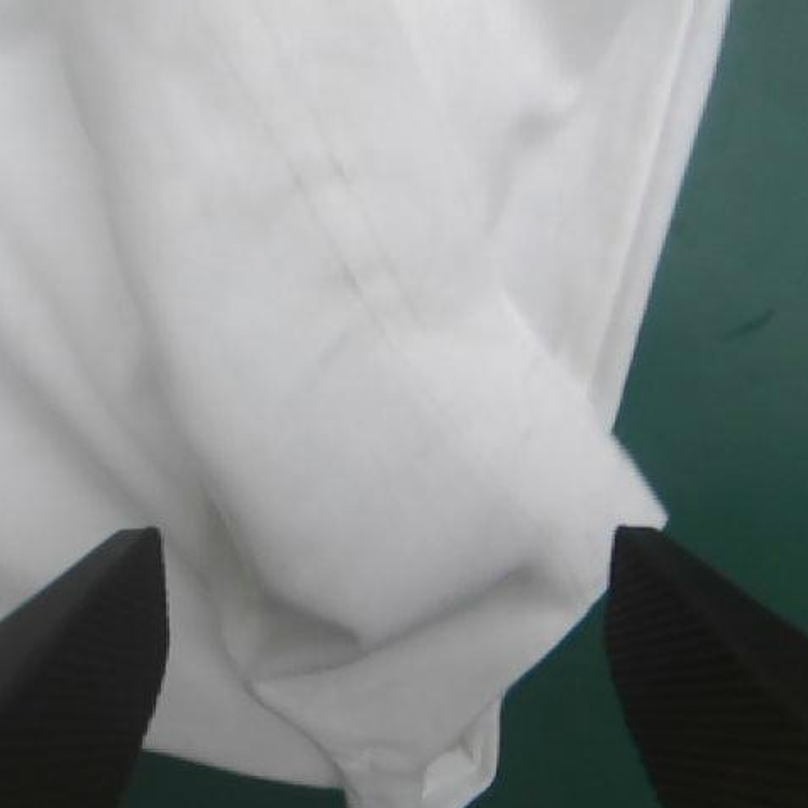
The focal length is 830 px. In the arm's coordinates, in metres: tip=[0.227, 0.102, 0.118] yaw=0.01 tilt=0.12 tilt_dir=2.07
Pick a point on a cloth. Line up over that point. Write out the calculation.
Cloth: at (273, 283)
Where the gripper would land: (382, 568)
Gap right in the picture ≈ -0.017 m
Gap up in the picture ≈ 0.043 m
Picture right, in the arm's axes = (cos(yaw), sin(yaw)) = (cos(0.01), sin(0.01)) = (1.000, 0.010)
Picture up, in the arm's axes = (-sin(yaw), cos(yaw)) = (-0.010, 1.000)
Move = gap right · picture right + gap up · picture up = -0.017 · (1.000, 0.010) + 0.043 · (-0.010, 1.000) = (-0.017, 0.043) m
New position = tip + move = (0.227, 0.102) + (-0.017, 0.043) = (0.210, 0.145) m
Distance to move = √((-0.017)² + 0.043²) = 0.046 m
Already lined up (within 0.02 m)? 0.046 ≥ 0.02, so no
